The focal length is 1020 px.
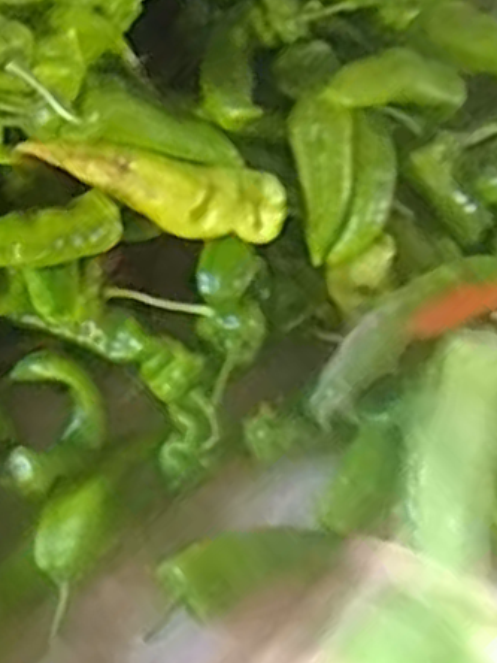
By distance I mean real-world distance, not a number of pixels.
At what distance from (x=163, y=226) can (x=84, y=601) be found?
0.884ft

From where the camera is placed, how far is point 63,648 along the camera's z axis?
0.73 metres

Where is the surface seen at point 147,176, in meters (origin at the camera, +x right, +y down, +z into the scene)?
(-0.071, -0.108, 0.704)

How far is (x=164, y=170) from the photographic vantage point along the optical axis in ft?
2.31

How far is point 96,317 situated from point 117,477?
0.392 feet

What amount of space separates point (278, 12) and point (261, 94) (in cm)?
6.3

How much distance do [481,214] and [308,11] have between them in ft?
0.69

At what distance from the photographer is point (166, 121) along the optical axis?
69.5 centimetres

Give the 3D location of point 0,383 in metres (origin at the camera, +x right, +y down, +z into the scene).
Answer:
(-0.185, 0.038, 0.760)

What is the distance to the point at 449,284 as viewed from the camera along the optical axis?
2.478ft

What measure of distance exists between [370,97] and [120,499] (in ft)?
1.13

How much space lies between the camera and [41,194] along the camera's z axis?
2.356ft

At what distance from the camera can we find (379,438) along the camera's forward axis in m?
0.78

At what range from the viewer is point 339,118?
2.387 feet

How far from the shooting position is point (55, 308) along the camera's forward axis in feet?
2.31

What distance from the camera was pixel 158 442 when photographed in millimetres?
778

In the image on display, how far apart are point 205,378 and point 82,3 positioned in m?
0.28

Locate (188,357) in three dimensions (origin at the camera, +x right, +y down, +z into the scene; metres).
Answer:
(-0.044, 0.018, 0.741)
